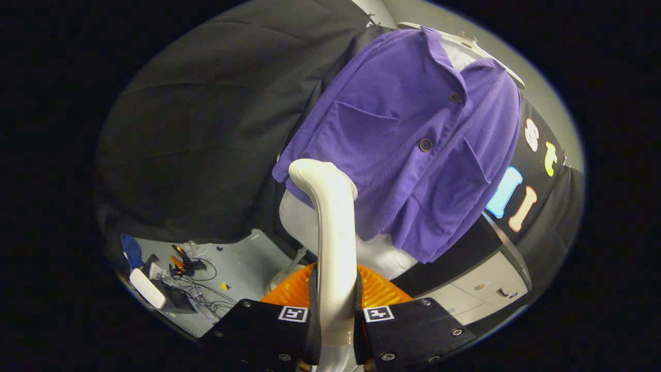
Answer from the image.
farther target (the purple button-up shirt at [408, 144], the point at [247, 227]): the point at [247, 227]
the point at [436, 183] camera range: 22.4 centimeters
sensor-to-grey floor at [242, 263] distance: 96.3 centimeters
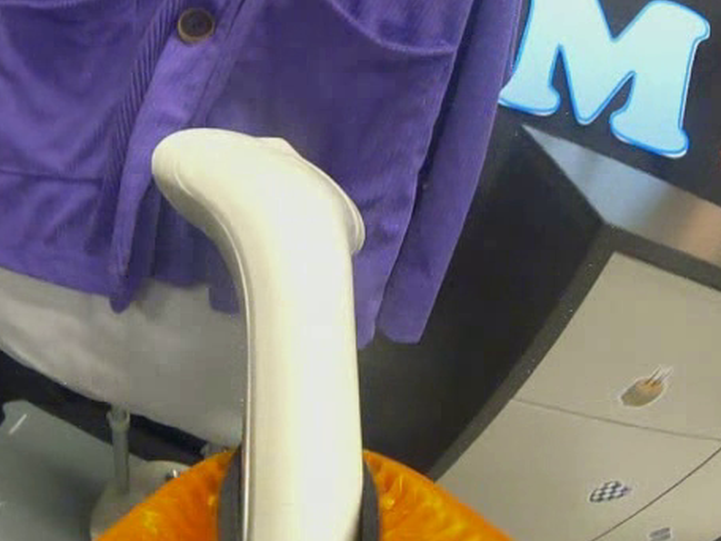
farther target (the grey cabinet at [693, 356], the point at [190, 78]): the grey cabinet at [693, 356]
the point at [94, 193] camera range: 29.5 centimeters
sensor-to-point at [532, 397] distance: 35.8 centimeters
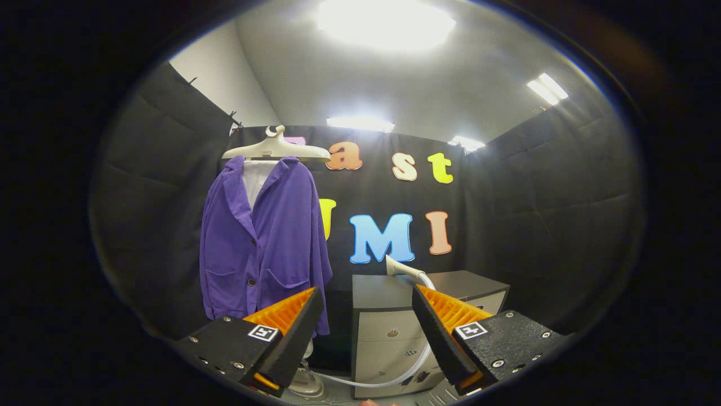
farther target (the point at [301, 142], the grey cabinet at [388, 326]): the point at [301, 142]
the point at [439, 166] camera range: 119.4 centimeters
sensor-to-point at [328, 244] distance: 92.5 centimeters
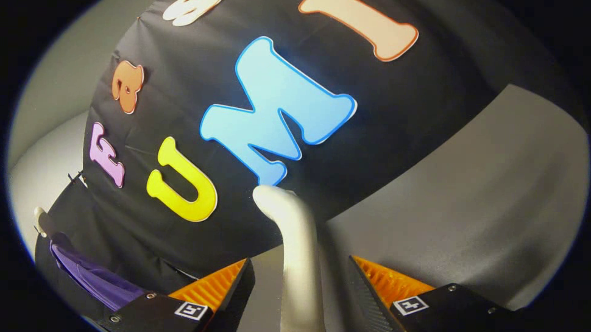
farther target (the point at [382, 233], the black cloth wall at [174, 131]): the black cloth wall at [174, 131]
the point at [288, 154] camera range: 47.9 centimeters
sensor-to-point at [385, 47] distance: 33.3 centimeters
